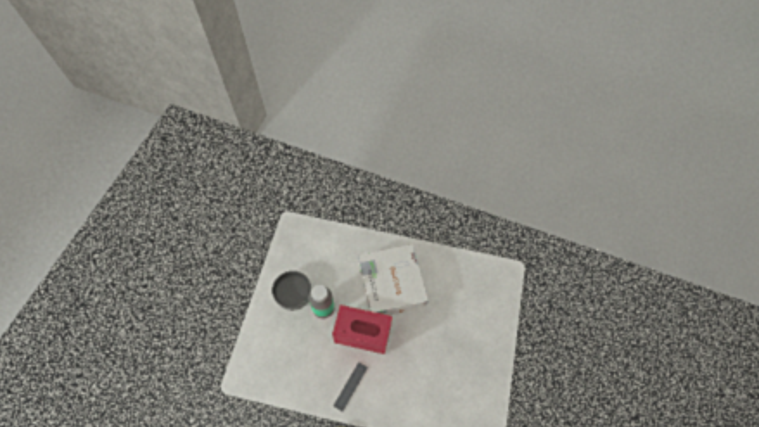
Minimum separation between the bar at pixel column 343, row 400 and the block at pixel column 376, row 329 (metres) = 0.026
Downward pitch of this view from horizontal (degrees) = 61
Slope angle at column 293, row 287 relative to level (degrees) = 1
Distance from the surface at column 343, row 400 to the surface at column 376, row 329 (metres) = 0.148
